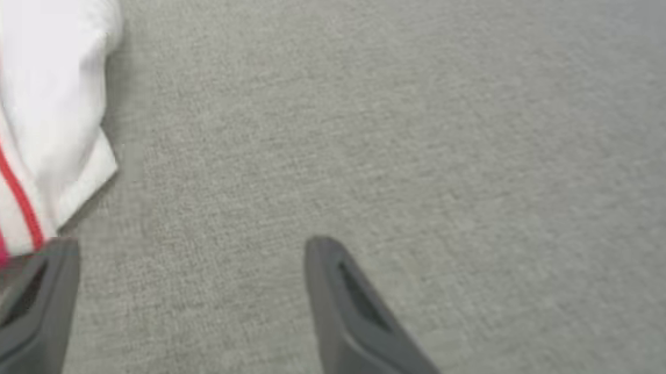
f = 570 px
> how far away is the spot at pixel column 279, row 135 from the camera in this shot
20.5 cm
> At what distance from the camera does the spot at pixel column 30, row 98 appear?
17.1 cm
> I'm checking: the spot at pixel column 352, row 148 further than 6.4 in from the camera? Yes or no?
yes
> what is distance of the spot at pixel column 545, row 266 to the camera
17.4 cm
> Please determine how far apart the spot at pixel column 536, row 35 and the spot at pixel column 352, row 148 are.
10.9 cm
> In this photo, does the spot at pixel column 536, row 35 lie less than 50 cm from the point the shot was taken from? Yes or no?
yes
